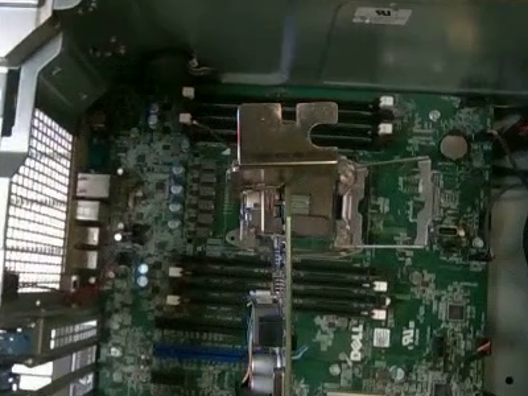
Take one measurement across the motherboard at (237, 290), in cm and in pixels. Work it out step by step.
True span ≈ 28.9 cm
Edges: (97, 288), (486, 296)
Span in the image = √((486 − 97)² + (296 − 288)²) = 389 px
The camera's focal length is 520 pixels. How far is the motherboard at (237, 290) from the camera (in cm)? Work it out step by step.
Depth = focal length × true span / span in the image = 520 × 28.9 / 389 = 38.6 cm
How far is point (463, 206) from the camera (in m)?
0.383
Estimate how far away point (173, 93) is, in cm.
39.7
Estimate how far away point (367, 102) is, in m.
0.391
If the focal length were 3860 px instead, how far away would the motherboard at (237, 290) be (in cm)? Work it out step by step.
Depth = focal length × true span / span in the image = 3860 × 28.9 / 389 = 286.8 cm
